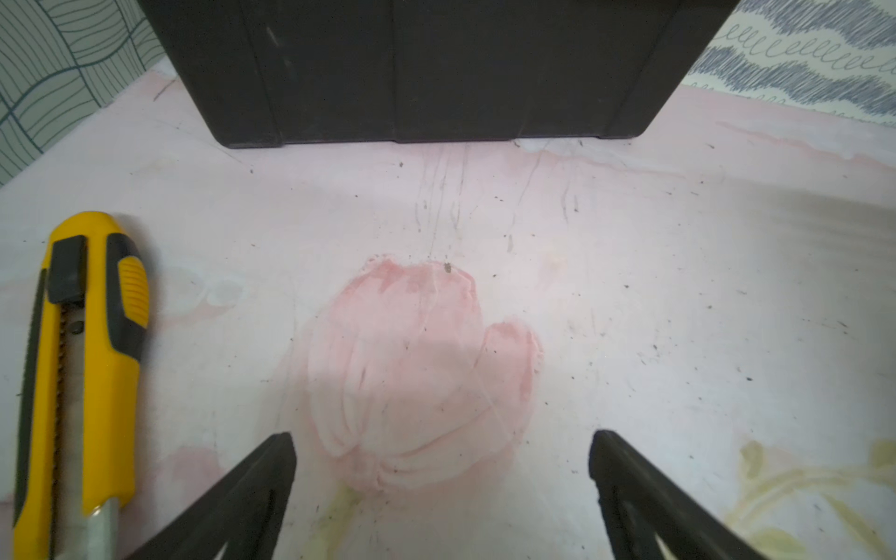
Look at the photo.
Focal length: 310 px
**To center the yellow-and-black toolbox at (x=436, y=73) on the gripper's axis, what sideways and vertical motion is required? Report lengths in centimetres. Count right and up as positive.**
(-0.3, 10.3)

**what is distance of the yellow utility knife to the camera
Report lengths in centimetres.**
12.4

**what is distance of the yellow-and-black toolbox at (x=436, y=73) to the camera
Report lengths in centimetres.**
18.6

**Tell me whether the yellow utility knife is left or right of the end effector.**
left

